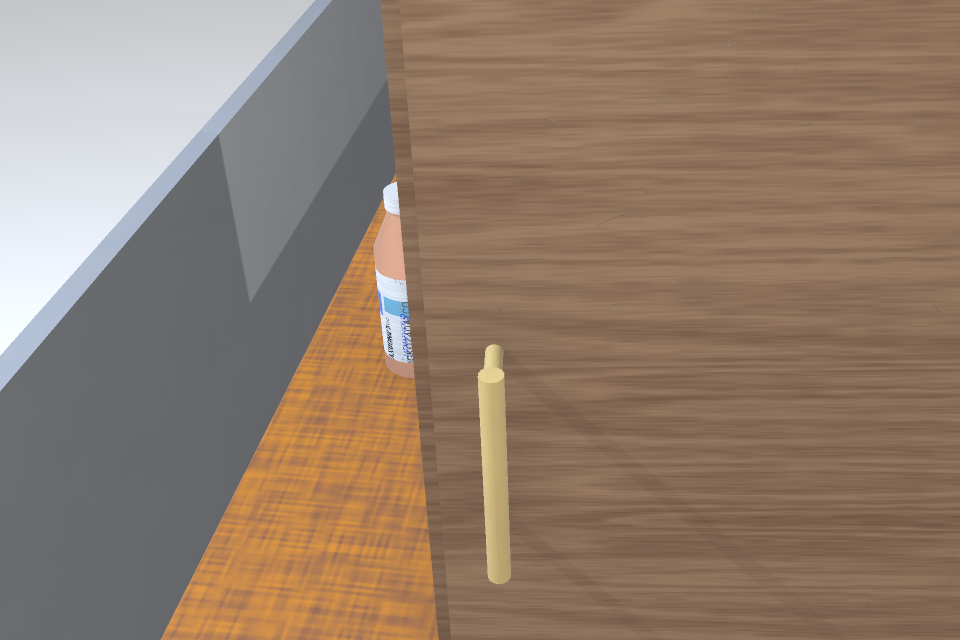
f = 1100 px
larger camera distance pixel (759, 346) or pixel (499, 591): pixel (499, 591)
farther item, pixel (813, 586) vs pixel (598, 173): pixel (813, 586)
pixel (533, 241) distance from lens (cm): 45
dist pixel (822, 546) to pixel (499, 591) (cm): 16
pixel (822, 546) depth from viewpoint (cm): 54
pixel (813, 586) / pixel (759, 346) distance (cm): 15
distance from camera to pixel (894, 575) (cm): 54
